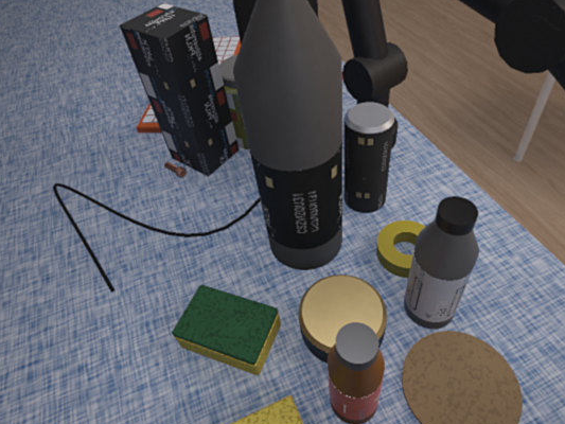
The distance between the lens and the bottle at pixel (355, 373) is 11.7 in.
A straight line from the bottle at pixel (355, 373) to the box at pixel (183, 85) would be 14.6 in long.
From the lens, the can at pixel (337, 311) is about 15.8 in away.
The 3D distance between the can at pixel (337, 311) and pixel (351, 262) comes to 3.5 in.
The segment joining pixel (422, 368) and pixel (490, 40) has a length of 87.0 in.
Checking pixel (422, 368) against pixel (402, 171), the one with less depth is pixel (422, 368).
Comparing how far pixel (351, 262) and pixel (385, 312) are from the camera, the nearer is pixel (385, 312).
The vector from pixel (387, 290) to pixel (389, 34) has a length of 84.4 in.
